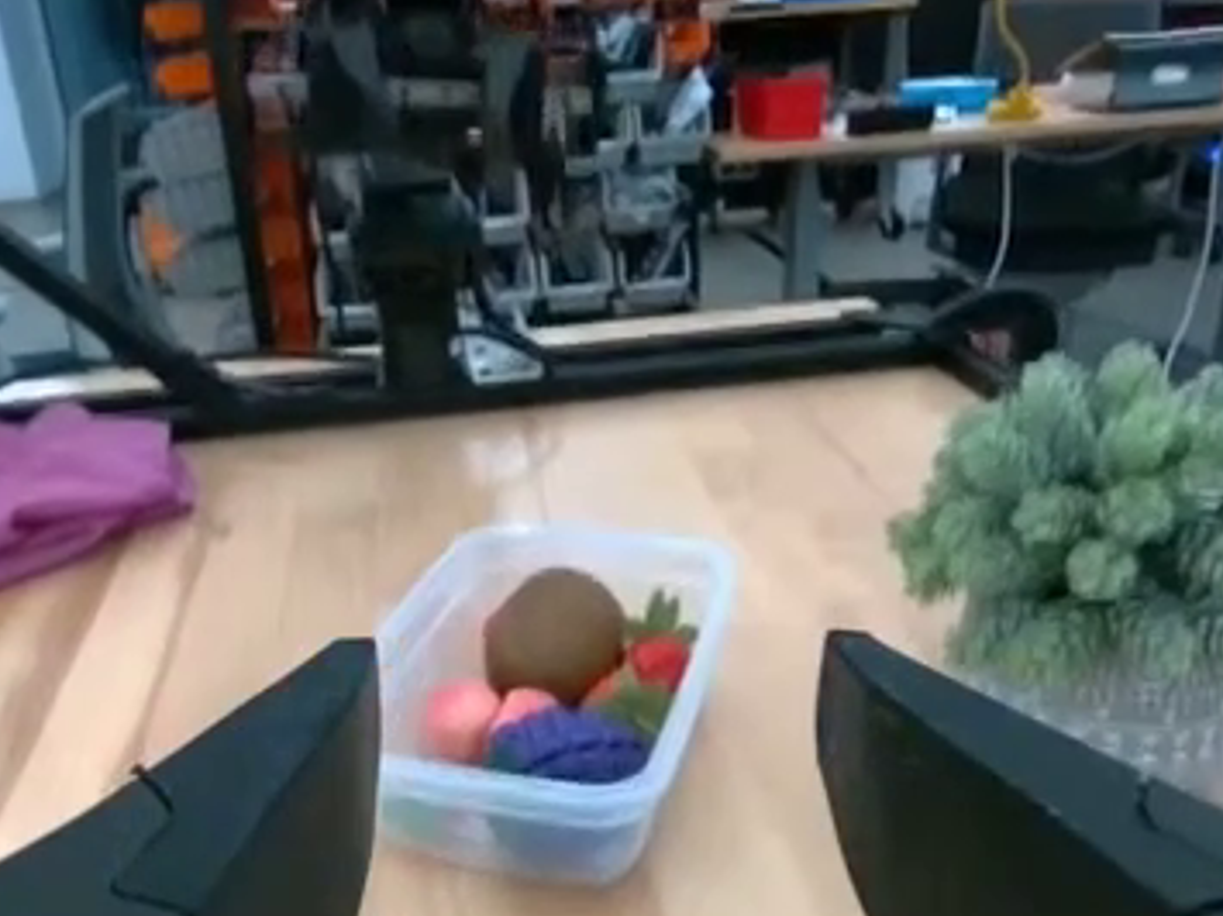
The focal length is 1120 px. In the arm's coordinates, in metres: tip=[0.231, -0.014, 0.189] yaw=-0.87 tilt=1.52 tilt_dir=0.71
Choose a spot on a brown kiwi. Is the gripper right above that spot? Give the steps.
Brown kiwi: pixel (556, 625)
Going straight down, the gripper lands: below the image
Gap right in the image ≈ 0.000 m
Gap up in the image ≈ 0.284 m
Image right, in the arm's axes = (cos(yaw), sin(yaw)) = (cos(-0.87), sin(-0.87)) = (0.645, -0.764)
Image up, in the arm's axes = (-sin(yaw), cos(yaw)) = (0.764, 0.645)
Move = gap right × image right + gap up × image up = 0.000 × (0.645, -0.764) + 0.284 × (0.764, 0.645) = (0.217, 0.183) m
Target = tip + move = (0.231, -0.014) + (0.217, 0.183) = (0.448, 0.169) m
Length of the move = √(0.217² + 0.183²) = 0.284 m
Lined up (within 0.02 m)? 0.284 ≥ 0.02, so no
